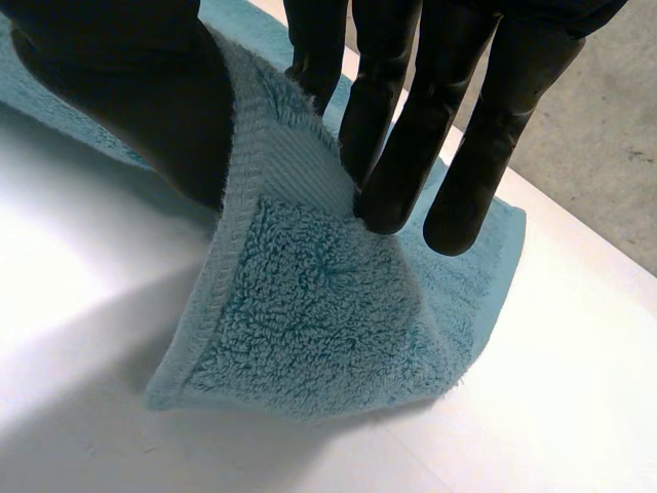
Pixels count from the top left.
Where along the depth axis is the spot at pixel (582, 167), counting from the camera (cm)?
Approximately 56.1 centimetres
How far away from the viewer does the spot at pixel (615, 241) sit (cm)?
Approximately 57.0 centimetres
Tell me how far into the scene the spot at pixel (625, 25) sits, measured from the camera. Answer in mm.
Approximately 491 millimetres
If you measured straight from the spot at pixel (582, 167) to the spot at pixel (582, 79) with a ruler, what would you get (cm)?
Approximately 11.7 centimetres
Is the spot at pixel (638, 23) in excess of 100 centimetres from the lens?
Nope
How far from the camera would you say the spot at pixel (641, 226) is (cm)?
Approximately 54.9 centimetres
